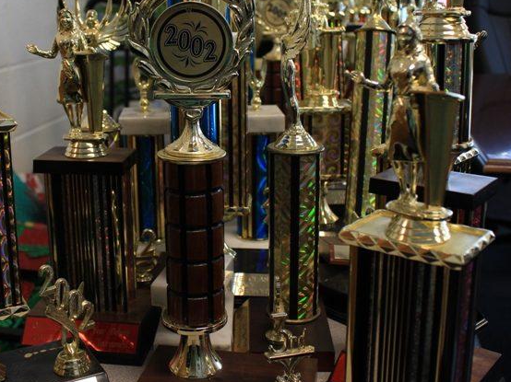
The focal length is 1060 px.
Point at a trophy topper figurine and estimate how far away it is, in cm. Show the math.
Location: (414, 133)
Edge pixels: (405, 21), (425, 240)
Size in the image = sqrt((425 - 405)**2 + (240 - 21)**2) = 220 px
Real size ~ 14.9 cm
Depth = focal length * real size / size in the image = 1060 * 14.9 / 220 = 71.8 cm
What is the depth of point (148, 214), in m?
1.055
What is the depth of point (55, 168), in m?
0.894
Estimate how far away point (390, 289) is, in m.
0.723
